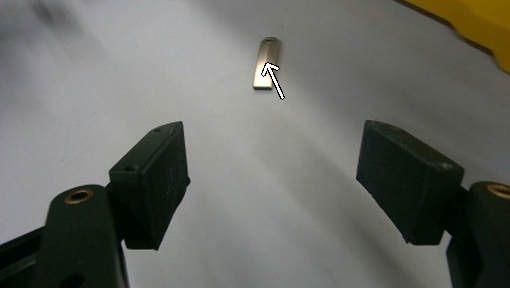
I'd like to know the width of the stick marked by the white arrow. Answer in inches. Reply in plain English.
Probably around 0.5 inches.
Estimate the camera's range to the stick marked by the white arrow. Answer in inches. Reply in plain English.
Approximately 6.7 inches.
